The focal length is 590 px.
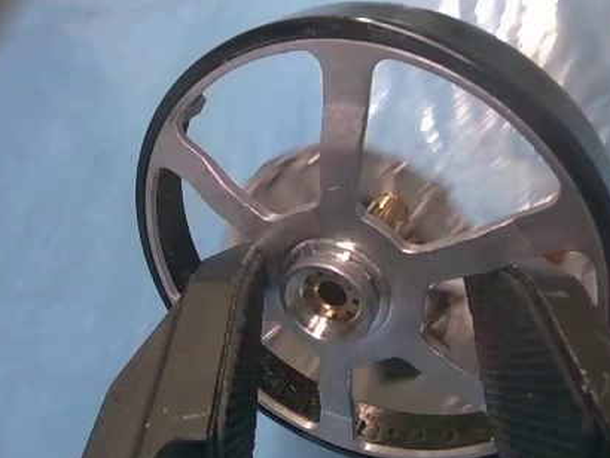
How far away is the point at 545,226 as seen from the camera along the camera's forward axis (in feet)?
0.27

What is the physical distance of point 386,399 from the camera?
12.0 centimetres

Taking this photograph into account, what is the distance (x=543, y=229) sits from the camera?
8.3cm

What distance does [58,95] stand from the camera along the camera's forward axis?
15.16 inches

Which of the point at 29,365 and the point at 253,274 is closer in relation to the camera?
the point at 253,274

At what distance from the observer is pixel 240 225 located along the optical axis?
4.09 inches

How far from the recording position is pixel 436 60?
0.257ft

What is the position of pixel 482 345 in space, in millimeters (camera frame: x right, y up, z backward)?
(29, -19, -96)

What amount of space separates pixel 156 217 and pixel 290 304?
0.03 m

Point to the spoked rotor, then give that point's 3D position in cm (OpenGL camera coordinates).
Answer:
(334, 292), at (0.5, -1.1, -10.2)

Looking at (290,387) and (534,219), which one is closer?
(534,219)

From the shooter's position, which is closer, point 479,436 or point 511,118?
point 511,118

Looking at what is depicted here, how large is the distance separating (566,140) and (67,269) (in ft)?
0.89

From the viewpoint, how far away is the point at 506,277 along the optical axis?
3.35 inches

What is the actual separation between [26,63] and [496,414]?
0.43m

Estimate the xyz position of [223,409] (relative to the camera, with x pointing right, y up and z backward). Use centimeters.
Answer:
(-0.9, -2.0, -6.5)

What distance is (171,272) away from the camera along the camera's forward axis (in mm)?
118

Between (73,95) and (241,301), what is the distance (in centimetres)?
34.6
